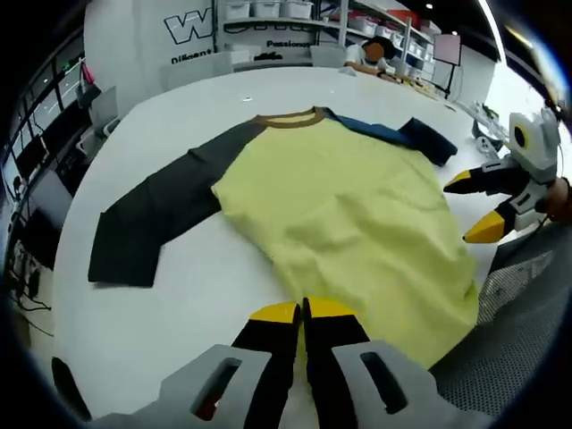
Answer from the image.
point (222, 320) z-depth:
12.3 cm.
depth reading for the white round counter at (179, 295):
13.2 cm.
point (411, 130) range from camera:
26.9 cm.
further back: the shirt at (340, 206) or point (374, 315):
The shirt at (340, 206).
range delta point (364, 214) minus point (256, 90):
-30.3 cm.
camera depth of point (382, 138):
29.2 cm.
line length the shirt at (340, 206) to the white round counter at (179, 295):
17.0 cm.
